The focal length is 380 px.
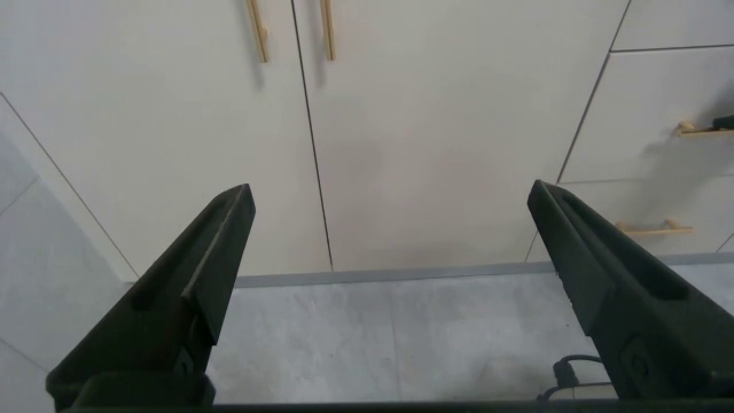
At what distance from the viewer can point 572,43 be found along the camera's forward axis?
0.486 meters

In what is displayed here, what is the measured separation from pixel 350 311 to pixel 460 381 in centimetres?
26.0

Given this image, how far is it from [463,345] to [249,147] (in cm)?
56.2

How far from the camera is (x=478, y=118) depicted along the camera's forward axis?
55.6cm

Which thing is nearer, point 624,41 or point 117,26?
point 117,26

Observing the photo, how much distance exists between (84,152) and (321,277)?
47.4 cm

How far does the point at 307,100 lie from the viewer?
1.692 feet

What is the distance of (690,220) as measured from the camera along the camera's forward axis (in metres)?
0.750

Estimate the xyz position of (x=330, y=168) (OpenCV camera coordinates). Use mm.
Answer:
(-52, -67, 599)

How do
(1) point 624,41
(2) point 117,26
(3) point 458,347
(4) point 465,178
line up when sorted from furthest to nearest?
(3) point 458,347, (4) point 465,178, (1) point 624,41, (2) point 117,26

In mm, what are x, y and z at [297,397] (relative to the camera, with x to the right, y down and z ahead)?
(-123, 348, 698)

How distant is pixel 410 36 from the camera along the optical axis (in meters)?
0.466

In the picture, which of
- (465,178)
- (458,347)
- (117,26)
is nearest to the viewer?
(117,26)

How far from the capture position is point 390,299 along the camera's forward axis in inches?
32.91

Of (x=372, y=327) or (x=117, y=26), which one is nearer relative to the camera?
(x=117, y=26)

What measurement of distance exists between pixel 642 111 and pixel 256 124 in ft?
1.885

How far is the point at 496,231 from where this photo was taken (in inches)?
28.74

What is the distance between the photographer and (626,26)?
477mm

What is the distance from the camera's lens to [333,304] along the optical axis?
2.720ft

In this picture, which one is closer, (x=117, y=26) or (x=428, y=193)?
(x=117, y=26)

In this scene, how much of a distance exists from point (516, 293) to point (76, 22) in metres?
0.887

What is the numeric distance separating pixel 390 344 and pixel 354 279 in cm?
15.9

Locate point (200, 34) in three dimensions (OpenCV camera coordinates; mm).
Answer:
(-193, -207, 445)
